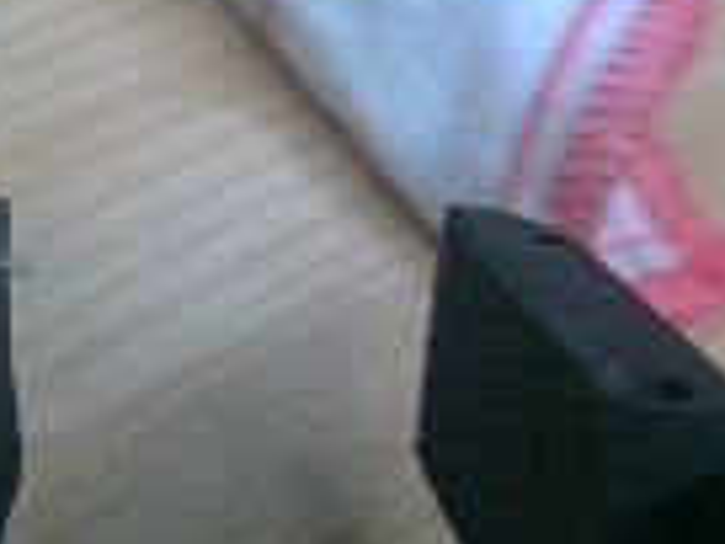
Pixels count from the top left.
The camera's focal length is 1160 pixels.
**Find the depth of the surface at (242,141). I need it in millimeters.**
Somewhere near 140 millimeters.

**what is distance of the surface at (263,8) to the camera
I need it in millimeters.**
Roughly 139 millimeters from the viewpoint.

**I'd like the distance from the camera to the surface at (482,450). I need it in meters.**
The camera is 0.093 meters from the surface at (482,450).

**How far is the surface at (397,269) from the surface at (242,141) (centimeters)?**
Roughly 2.4 centimeters in a straight line.

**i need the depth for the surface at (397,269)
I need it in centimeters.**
Close to 13.6 centimeters.

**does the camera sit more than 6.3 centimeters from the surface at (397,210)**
yes

